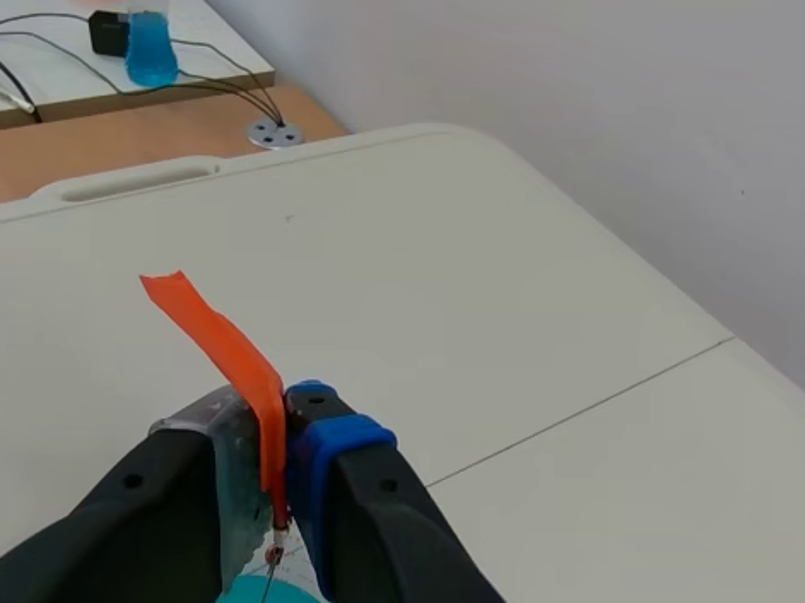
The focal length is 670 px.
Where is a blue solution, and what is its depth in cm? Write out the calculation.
Pixel: (151, 58)
Edge pixels: (127, 49), (171, 49)
Apparent size = 171 - 127 = 44 px
Real size ≈ 5.7 cm
Distance from the camera = focal length · real size / apparent size = 670 · 5.7 / 44 = 86.8 cm
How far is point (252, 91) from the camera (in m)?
0.936
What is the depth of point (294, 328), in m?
0.358
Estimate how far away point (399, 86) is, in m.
0.795
